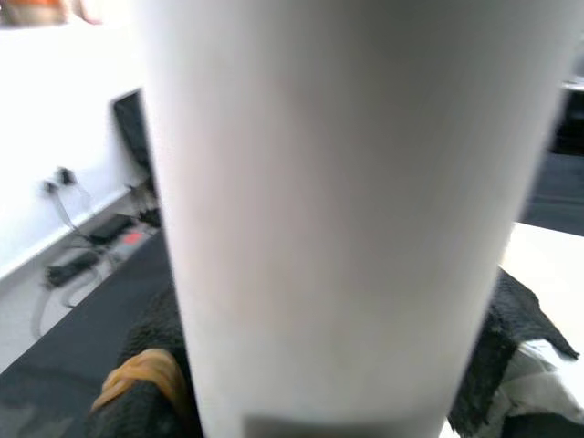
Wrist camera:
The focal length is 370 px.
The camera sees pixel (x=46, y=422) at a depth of 21 centimeters.
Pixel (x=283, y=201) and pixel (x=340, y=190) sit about 1 centimeter from each other.
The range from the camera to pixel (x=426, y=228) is 5 centimeters.
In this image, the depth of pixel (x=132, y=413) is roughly 7 centimeters.
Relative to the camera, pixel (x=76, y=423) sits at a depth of 21 centimeters.
